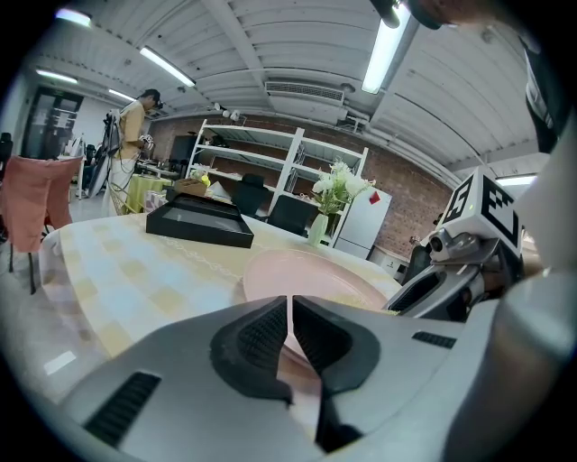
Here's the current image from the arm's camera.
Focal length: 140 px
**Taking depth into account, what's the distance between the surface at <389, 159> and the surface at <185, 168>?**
Approx. 4.37 metres

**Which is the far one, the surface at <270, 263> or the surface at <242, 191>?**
The surface at <242, 191>

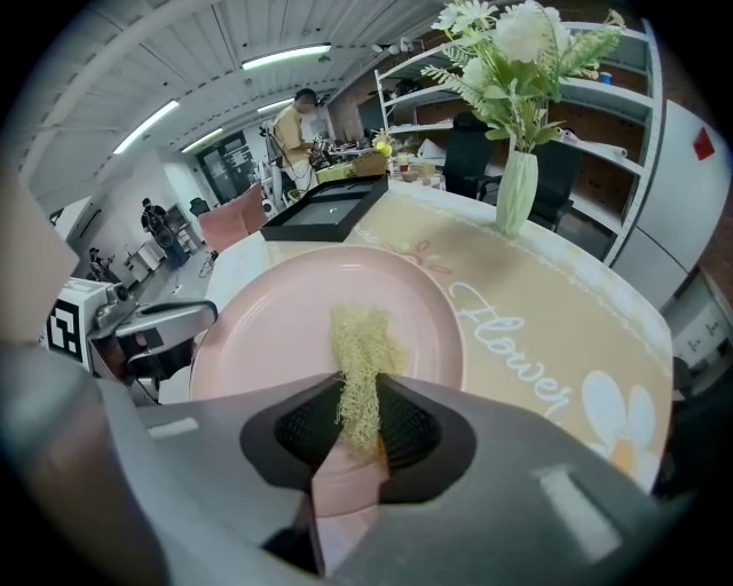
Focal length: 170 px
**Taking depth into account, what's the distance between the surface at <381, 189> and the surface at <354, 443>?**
Approx. 0.49 metres

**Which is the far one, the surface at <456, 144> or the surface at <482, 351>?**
The surface at <456, 144>

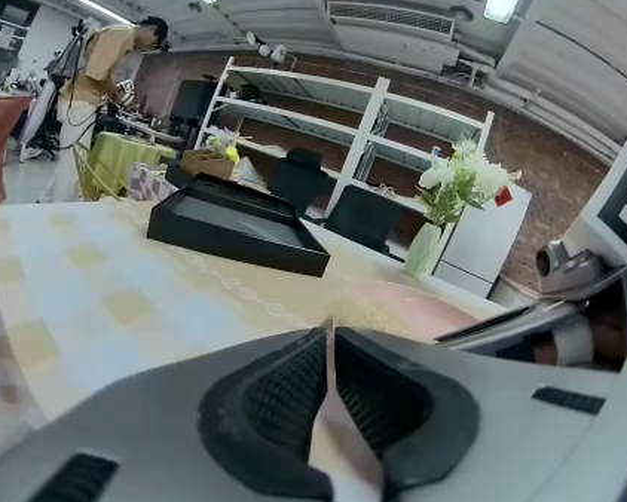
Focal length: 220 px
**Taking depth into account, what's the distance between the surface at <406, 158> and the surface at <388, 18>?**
Approx. 1.38 metres

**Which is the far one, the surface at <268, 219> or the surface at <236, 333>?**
The surface at <268, 219>

